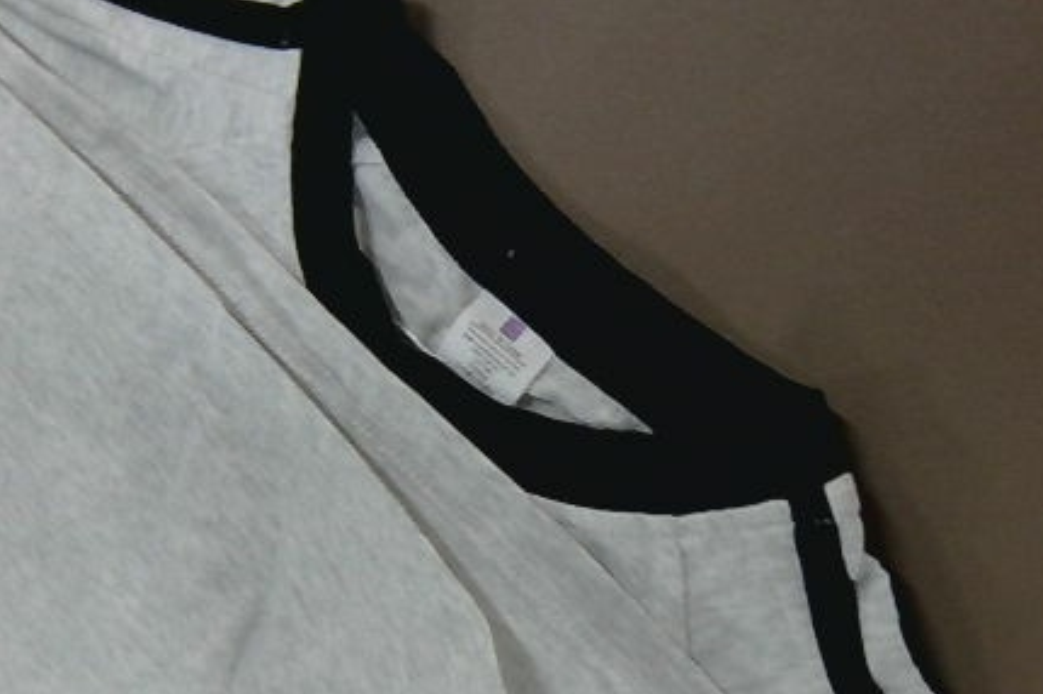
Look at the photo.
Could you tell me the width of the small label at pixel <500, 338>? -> About 28 mm across.
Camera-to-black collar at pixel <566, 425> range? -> Close to 289 mm.
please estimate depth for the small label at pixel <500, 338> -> I'd estimate 292 mm.
